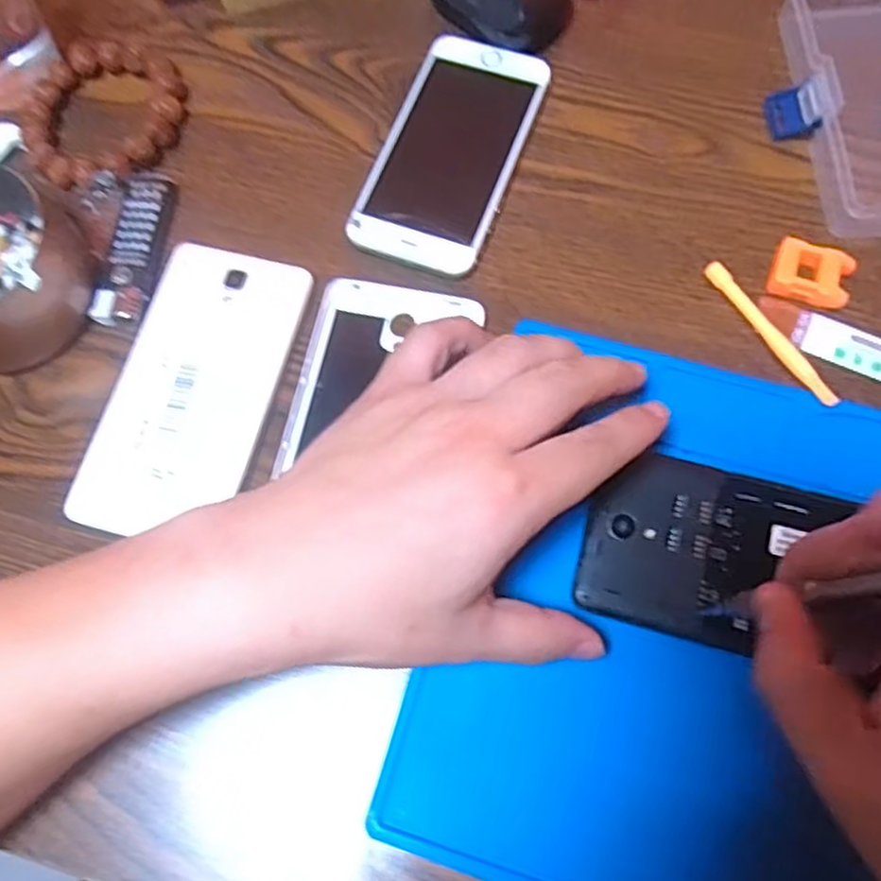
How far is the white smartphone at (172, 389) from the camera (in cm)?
34.1
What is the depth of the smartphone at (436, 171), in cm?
37.7
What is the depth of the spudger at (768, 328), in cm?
34.0
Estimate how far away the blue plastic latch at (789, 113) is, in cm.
37.4
